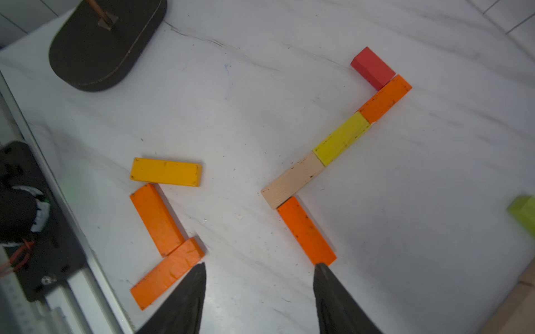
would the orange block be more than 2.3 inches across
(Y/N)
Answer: N
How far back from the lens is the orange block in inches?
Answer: 9.4 inches
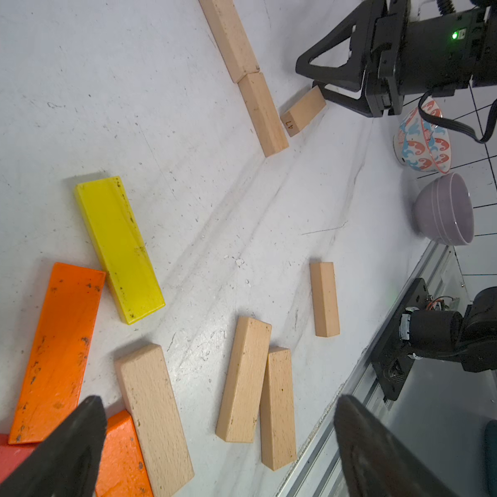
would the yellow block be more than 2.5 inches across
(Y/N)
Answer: N
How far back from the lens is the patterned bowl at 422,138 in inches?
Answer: 16.8 inches
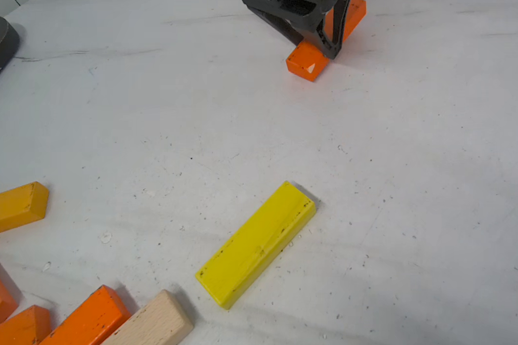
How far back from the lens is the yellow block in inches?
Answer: 8.7 inches
